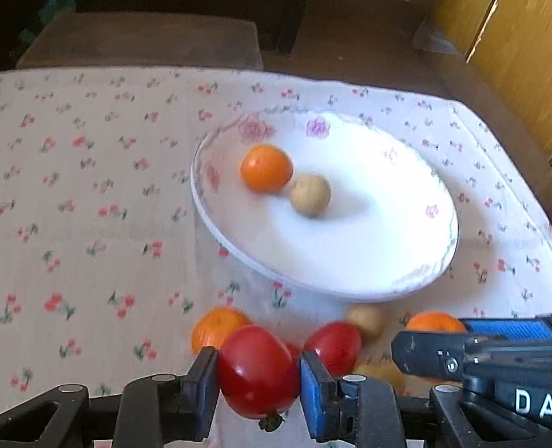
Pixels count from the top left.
(1) How far is the red tomato at (258, 370) from where the picture was taken, in inches? No need to be exact.
Solution: 5 inches.
(2) Which of the surface at (57, 336) and the surface at (358, 80) is at the front, depth-wise?
Solution: The surface at (57, 336).
(3) how far is the surface at (413, 387) from the red tomato at (258, 370) in real life
Use inches. No need to be exact.
Solution: 5 inches.
(4) What is the distance between the camera and the surface at (518, 70), in inches? No need to be exact.
Solution: 34 inches.
